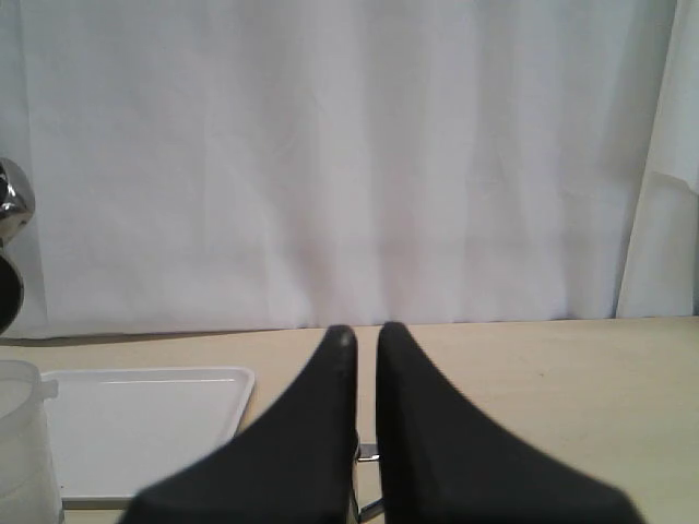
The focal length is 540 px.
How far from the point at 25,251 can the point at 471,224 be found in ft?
1.803

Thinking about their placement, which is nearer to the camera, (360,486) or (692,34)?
(360,486)

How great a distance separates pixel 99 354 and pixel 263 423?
0.666 metres

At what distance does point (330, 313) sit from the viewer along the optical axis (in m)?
0.712

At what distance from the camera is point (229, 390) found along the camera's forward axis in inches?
22.79

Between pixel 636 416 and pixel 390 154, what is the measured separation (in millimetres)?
374

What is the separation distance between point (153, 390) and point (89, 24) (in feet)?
1.306

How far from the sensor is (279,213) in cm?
66.2

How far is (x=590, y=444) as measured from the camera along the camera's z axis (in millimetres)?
477

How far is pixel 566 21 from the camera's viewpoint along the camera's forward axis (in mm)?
612

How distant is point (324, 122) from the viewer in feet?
2.070

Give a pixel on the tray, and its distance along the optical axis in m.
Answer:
(143, 427), 0.520 m

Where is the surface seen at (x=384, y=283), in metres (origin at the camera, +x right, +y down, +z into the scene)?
(0.048, 0.056, 0.701)

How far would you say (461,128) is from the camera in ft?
2.108

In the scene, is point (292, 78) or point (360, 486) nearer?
point (360, 486)

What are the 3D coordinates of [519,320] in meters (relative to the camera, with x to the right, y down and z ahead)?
(0.231, 0.108, 0.728)

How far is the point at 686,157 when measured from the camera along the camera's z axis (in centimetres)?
64.2
